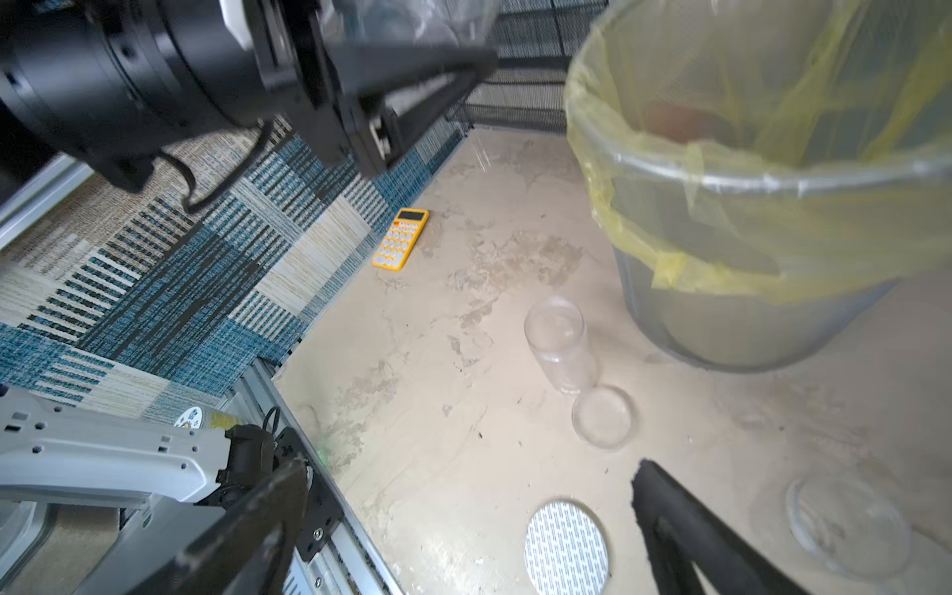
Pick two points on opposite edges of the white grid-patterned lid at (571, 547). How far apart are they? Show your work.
Real span ≈ 8.3 cm
Endpoints: (524, 547), (607, 547)
Apparent span = 607 − 524 = 83 px
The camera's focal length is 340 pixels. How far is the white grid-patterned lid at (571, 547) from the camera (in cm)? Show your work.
Distance = focal length × real span ÷ apparent span = 340 × 8.3 ÷ 83 = 34.0 cm
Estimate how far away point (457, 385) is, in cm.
49.0
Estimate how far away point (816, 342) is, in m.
0.325
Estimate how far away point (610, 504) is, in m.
0.347
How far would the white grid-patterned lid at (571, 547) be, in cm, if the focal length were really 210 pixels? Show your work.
Distance = focal length × real span ÷ apparent span = 210 × 8.3 ÷ 83 = 21.0 cm
